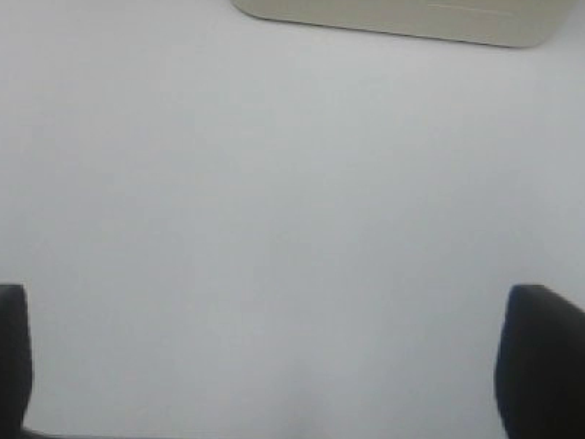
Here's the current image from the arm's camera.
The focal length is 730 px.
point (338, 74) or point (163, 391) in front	Point (163, 391)
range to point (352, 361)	0.35 m
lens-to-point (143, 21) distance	0.46 m
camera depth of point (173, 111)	0.42 m
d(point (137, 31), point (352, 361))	0.25 m
